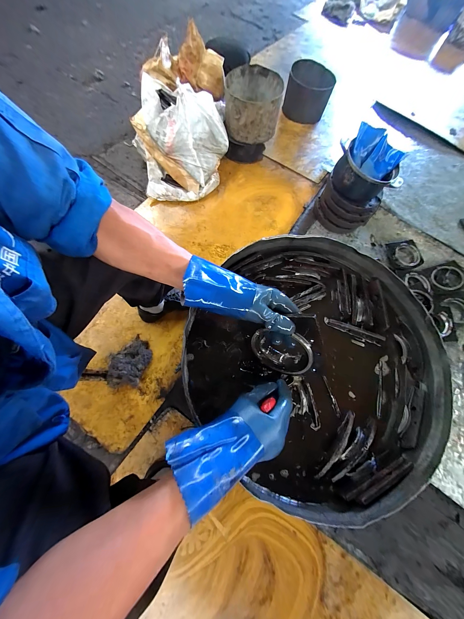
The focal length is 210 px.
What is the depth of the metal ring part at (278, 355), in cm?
40.6
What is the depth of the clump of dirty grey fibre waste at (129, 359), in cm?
78.2
